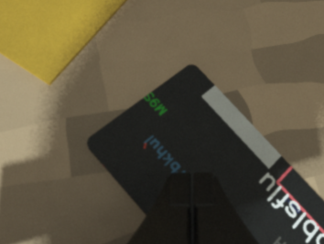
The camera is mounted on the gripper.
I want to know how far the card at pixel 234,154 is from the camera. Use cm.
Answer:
~14.2 cm
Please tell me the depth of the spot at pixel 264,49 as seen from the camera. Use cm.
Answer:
~16.5 cm
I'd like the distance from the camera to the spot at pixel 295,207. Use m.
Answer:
~0.139 m
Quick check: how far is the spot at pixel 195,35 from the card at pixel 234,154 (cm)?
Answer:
~5.3 cm
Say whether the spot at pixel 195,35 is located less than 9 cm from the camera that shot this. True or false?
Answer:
False
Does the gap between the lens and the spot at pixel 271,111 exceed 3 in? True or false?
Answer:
True
